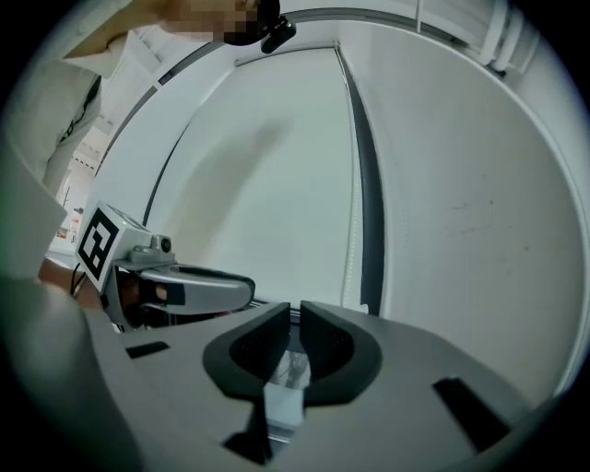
How much is the distance from the spot at x=309, y=158 to the spot at x=357, y=218, in centimeters? Tell me briefly. approx 16.8 cm
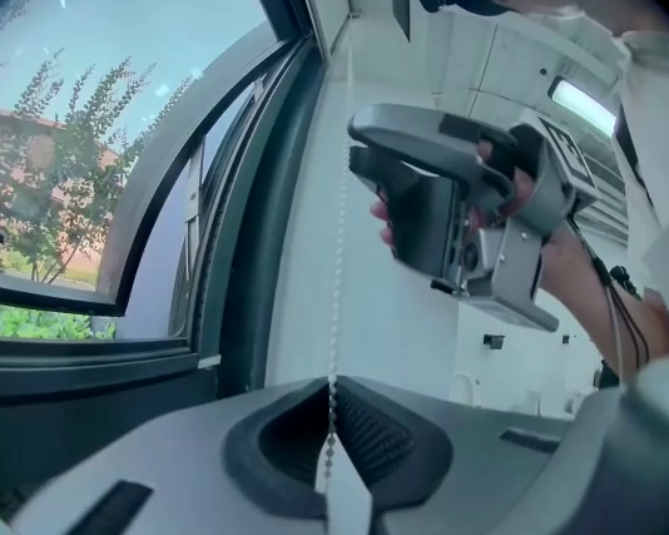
How much is the distance from the spot at x=269, y=409 to the spot at x=481, y=366, in centimeters? Tell me briefly. approx 207.6 cm
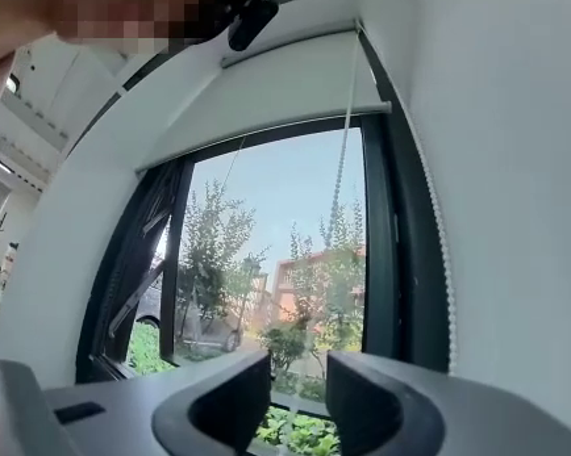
How much is the distance from the spot at x=441, y=388 to the white blind at pixel x=259, y=91, in centimeters? Tell me briefly. approx 70.8 cm
